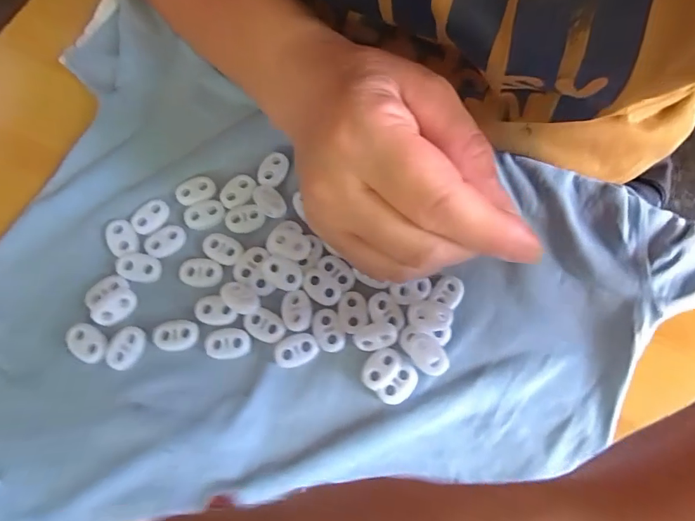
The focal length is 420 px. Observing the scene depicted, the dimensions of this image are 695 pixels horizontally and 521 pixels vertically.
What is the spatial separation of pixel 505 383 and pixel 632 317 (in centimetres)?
7.6

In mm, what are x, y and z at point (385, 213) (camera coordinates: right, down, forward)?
(13, -16, 146)

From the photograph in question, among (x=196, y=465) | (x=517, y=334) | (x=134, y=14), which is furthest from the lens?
(x=134, y=14)

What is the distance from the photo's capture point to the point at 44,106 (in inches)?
13.02

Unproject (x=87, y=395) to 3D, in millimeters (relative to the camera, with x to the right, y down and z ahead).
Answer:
(-131, 68, 211)

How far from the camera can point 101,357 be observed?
0.212 metres

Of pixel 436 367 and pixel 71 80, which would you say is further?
pixel 71 80

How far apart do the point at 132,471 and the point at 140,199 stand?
0.465 ft

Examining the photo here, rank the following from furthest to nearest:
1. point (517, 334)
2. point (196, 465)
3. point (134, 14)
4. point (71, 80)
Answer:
point (71, 80) > point (134, 14) > point (517, 334) > point (196, 465)

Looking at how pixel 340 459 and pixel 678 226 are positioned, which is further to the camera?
pixel 678 226

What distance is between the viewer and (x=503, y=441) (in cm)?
20.6

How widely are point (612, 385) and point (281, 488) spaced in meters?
0.170

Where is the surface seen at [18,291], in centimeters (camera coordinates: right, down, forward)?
(-17.8, 1.7, 22.6)

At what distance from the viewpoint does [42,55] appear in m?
0.307

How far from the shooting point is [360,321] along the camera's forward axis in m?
0.219

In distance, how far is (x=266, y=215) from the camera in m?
0.235

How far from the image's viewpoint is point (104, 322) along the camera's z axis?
0.215m

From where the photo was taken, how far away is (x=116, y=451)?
0.202 m

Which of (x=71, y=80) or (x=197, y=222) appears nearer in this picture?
(x=197, y=222)

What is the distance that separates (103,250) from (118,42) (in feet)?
0.440

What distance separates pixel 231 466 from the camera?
0.199 metres

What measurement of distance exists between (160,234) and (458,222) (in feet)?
0.548

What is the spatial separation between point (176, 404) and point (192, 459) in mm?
27
